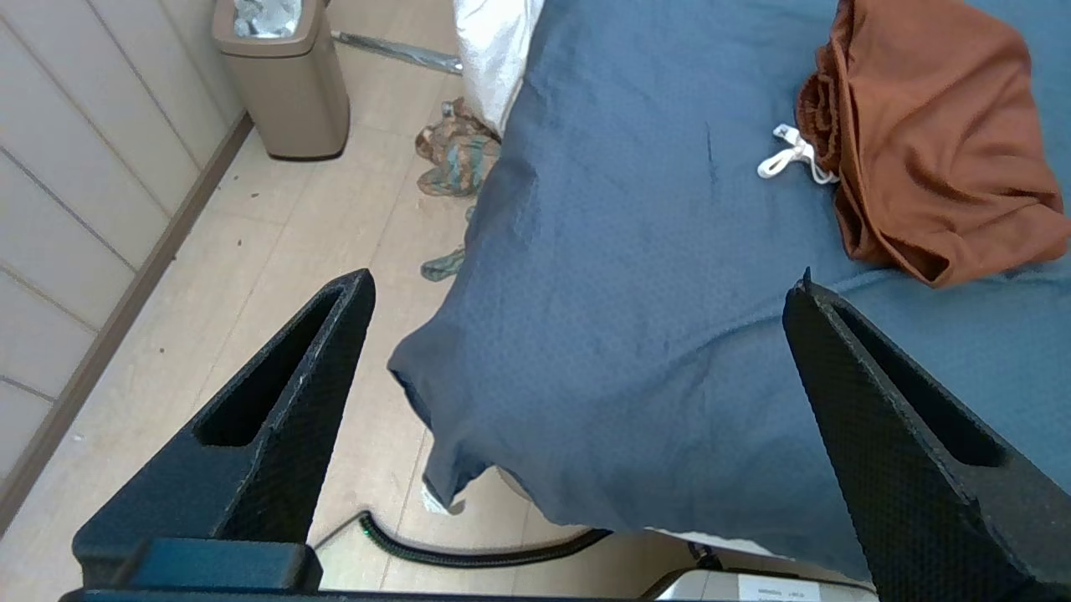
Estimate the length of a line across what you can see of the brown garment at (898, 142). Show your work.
Real size ≈ 19.6 cm
Edge pixels: (815, 163), (1036, 108)
Size in the image = √((1036 - 815)² + (163 - 108)²) = 228 px
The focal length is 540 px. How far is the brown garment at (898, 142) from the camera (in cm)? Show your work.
Depth = focal length · real size / size in the image = 540 · 19.6 / 228 = 46.4 cm
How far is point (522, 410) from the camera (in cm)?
40.1
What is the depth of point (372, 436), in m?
0.857
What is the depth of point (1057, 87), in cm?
57.9
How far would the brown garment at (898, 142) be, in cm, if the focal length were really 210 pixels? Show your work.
Depth = focal length · real size / size in the image = 210 · 19.6 / 228 = 18.1 cm
